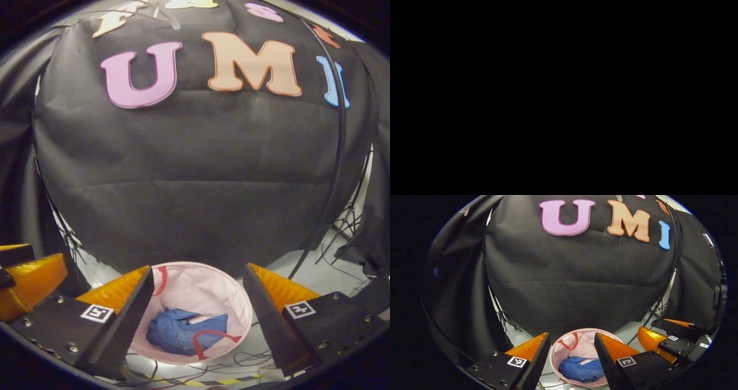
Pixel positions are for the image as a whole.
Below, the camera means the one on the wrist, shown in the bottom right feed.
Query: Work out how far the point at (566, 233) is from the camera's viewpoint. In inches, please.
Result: 18 inches
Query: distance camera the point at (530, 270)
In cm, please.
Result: 54 centimeters
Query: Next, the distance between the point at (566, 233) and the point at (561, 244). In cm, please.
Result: 7 centimeters
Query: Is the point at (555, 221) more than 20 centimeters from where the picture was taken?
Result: yes
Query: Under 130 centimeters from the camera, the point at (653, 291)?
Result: yes
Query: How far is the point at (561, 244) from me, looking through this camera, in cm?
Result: 48 centimeters
